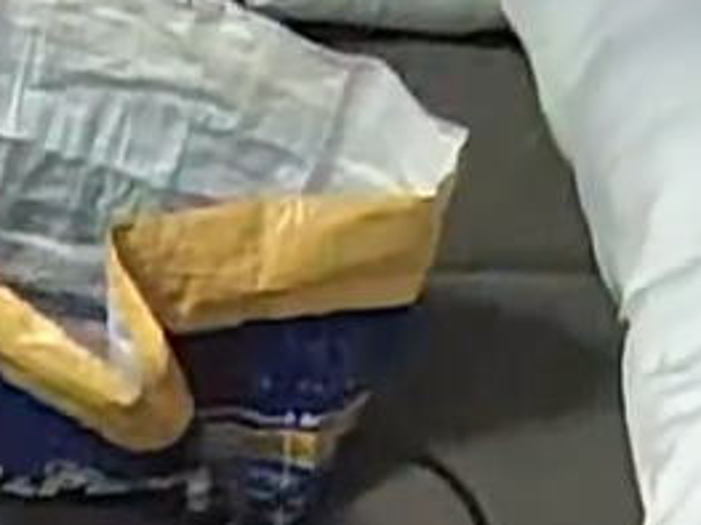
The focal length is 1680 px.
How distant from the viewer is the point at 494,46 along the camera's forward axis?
47.07 inches

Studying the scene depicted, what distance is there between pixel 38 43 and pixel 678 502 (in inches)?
13.66

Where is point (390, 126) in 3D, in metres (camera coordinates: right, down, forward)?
(0.018, -0.060, 0.745)

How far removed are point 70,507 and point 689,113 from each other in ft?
1.208

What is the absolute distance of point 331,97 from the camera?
2.492 feet

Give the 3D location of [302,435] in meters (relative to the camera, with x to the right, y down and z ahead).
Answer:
(-0.021, 0.077, 0.745)

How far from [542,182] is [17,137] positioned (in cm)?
34.9

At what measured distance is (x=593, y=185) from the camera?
0.929 metres

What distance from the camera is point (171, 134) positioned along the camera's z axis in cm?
79.4

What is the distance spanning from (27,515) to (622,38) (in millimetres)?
416

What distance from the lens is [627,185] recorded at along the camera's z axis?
2.820 feet

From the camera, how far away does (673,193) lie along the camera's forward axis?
0.831 metres

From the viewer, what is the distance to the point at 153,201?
830 millimetres

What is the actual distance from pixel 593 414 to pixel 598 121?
0.607 feet

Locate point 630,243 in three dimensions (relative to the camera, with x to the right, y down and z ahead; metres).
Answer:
(0.141, -0.009, 0.837)

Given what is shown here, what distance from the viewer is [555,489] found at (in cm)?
78.6

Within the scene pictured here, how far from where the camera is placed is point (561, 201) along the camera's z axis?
40.26 inches

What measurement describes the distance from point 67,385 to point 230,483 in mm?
141
